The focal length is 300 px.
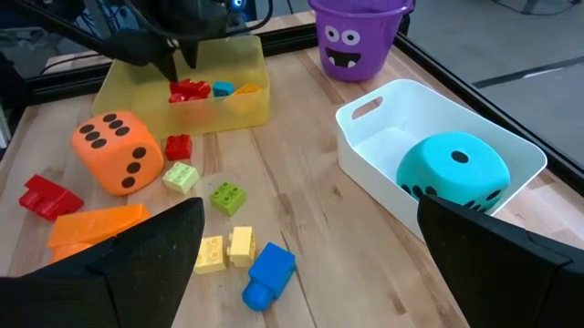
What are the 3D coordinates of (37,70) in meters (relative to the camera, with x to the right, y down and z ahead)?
(-0.511, -0.184, 0.593)

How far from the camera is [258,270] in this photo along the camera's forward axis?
0.932 feet

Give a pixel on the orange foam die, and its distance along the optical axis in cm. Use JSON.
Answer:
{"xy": [116, 149], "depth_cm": 34.1}

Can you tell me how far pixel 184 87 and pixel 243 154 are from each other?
0.579 feet

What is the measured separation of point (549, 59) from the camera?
2170 mm

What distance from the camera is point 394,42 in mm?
637

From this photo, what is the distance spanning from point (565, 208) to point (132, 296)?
18.24 inches

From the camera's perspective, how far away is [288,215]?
0.360m

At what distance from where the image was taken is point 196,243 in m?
0.099

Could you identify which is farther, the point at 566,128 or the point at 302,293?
the point at 566,128

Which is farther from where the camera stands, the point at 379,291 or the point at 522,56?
the point at 522,56

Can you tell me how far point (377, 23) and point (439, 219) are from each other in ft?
1.365

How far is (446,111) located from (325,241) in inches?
9.32

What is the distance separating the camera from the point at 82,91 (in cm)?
54.9

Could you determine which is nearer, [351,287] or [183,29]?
[351,287]

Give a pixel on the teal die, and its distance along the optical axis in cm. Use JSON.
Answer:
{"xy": [453, 173], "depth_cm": 28.3}

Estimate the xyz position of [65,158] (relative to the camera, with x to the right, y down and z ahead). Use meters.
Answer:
(-0.337, -0.004, 0.439)

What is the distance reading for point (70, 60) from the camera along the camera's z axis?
63.1cm

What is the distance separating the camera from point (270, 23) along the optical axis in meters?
0.713
